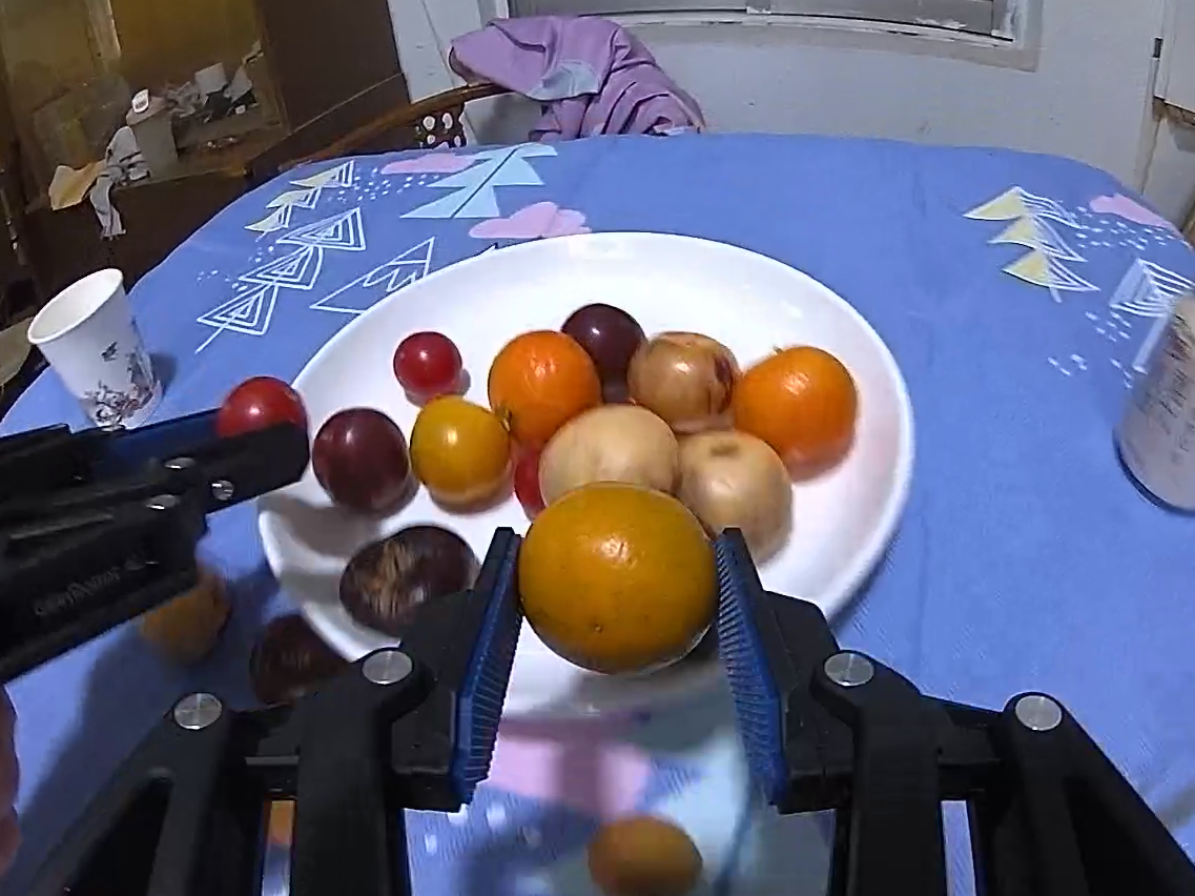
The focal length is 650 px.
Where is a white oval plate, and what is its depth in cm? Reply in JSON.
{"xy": [730, 294], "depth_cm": 31.0}
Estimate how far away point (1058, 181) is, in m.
0.416
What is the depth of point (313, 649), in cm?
18.4
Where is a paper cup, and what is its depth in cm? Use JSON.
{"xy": [88, 337], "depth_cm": 26.8}
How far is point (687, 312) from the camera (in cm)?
31.7
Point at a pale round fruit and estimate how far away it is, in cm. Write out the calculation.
Pixel: (608, 442)
Endpoints: (540, 458), (677, 445)
Apparent span = sqrt((677 - 540)^2 + (458 - 445)^2) = 138 px
Physical span: about 4.2 cm
Distance from the camera = focal length * physical span / apparent span = 650 * 4.2 / 138 = 19.8 cm
